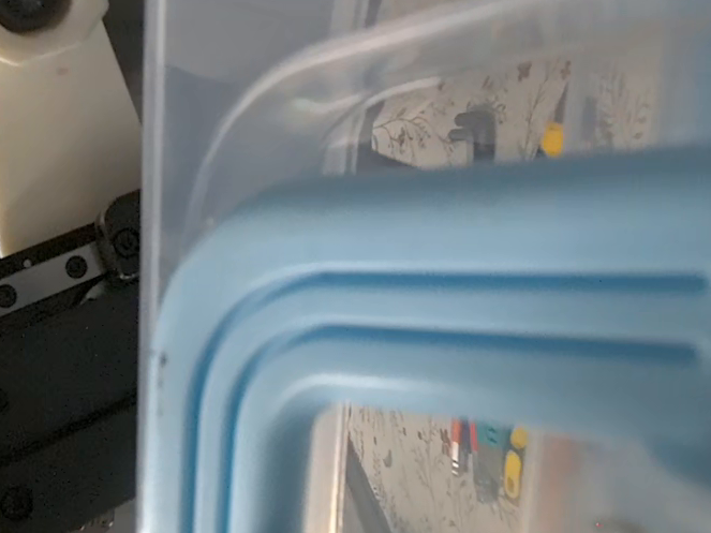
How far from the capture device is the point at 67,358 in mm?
180

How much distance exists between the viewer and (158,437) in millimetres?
72

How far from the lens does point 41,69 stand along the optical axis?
0.173 m

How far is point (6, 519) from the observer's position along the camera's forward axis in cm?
16.1

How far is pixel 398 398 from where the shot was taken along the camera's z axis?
68 millimetres

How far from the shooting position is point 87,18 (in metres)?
0.173

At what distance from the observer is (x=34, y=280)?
0.183m

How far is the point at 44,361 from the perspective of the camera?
0.582ft

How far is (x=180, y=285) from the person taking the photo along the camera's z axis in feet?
0.235
